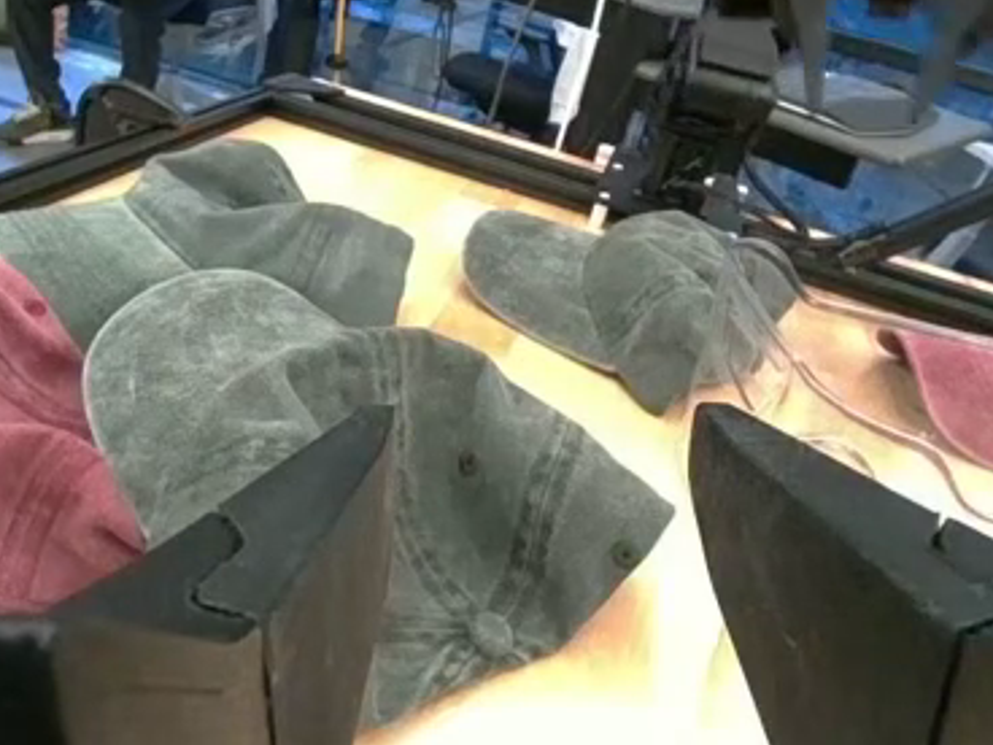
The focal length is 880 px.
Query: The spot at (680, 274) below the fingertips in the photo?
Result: no
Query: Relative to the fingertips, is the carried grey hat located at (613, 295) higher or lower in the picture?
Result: higher
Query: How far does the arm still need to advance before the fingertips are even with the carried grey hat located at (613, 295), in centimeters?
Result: approximately 37.2 cm
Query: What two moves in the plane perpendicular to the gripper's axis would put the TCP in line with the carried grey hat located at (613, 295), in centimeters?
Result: right 8.5 cm, down 11.5 cm
